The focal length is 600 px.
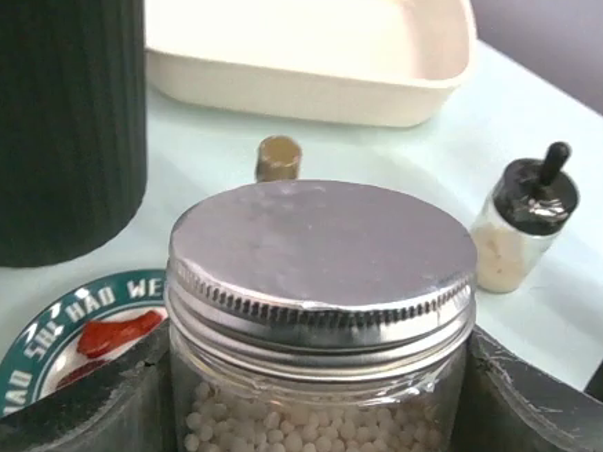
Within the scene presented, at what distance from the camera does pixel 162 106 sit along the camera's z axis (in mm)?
614

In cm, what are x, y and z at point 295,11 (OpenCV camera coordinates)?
(-0.6, -26.4, 74.3)

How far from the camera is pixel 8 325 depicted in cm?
45.2

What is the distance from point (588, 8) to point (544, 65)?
0.298 ft

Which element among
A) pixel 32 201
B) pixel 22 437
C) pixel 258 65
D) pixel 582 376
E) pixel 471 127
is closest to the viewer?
pixel 22 437

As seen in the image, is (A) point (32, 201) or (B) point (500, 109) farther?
(B) point (500, 109)

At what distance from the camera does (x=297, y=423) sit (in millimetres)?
93

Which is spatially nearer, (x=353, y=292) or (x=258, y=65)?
(x=353, y=292)

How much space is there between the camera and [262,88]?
57.4cm

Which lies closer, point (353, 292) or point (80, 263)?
point (353, 292)

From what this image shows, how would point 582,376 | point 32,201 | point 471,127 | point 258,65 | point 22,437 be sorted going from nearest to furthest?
1. point 22,437
2. point 32,201
3. point 582,376
4. point 258,65
5. point 471,127

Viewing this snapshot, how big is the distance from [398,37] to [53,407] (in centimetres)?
71.7

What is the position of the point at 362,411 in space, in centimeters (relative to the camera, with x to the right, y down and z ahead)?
(1.0, 3.0, 9.3)

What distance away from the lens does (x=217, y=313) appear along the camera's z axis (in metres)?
0.091

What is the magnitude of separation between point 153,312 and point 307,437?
0.372 m

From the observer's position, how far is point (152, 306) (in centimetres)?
46.3

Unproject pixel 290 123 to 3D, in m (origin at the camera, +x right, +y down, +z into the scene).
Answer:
(-0.011, -0.106, 0.622)

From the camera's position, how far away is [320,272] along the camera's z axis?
0.093m

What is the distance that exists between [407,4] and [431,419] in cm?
73.6

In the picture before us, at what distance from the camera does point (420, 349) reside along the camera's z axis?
9.1 cm

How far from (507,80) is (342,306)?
70.2cm

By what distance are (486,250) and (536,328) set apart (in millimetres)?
86

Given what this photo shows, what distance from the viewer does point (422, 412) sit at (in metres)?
0.098
